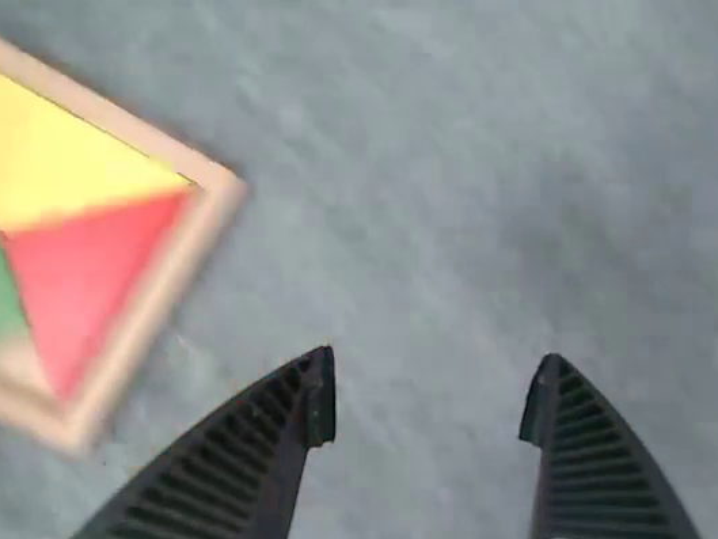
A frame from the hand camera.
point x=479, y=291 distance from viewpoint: 24.2 centimeters
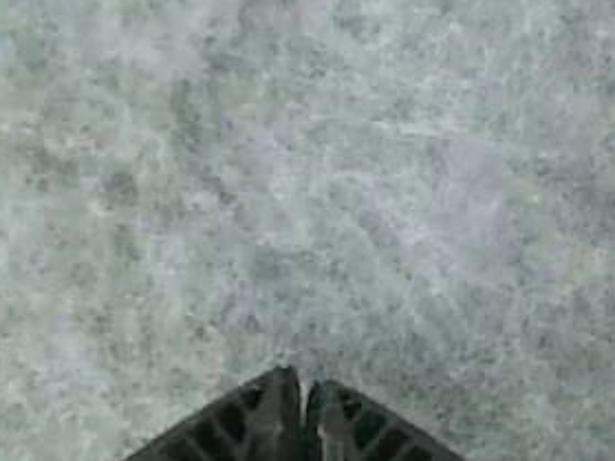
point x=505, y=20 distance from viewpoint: 15.3 centimeters
